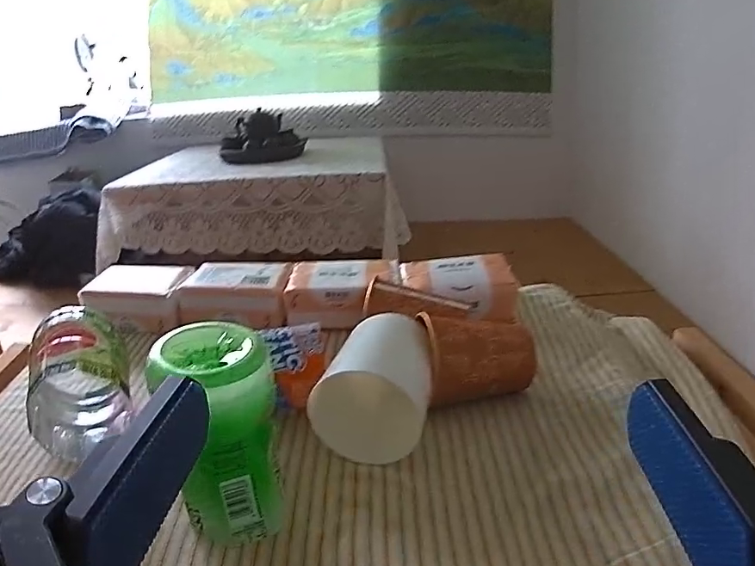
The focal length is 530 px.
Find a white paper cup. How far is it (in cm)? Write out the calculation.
Position in the image: (368, 405)
Edges: (335, 359), (425, 419)
Apparent span = sqrt((425 - 335)^2 + (419 - 359)^2) = 108 px
Real span: about 6.8 cm
Depth = focal length * real span / apparent span = 530 * 6.8 / 108 = 33.4 cm
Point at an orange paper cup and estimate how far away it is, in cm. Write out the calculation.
Position in the image: (478, 358)
Edges: (474, 320), (485, 396)
Apparent span = sqrt((485 - 474)^2 + (396 - 320)^2) = 77 px
Real span: about 5.8 cm
Depth = focal length * real span / apparent span = 530 * 5.8 / 77 = 39.9 cm
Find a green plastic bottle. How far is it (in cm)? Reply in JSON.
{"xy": [233, 501], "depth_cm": 24.3}
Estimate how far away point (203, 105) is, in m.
1.77
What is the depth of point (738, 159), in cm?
96.6
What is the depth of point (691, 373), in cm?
42.1
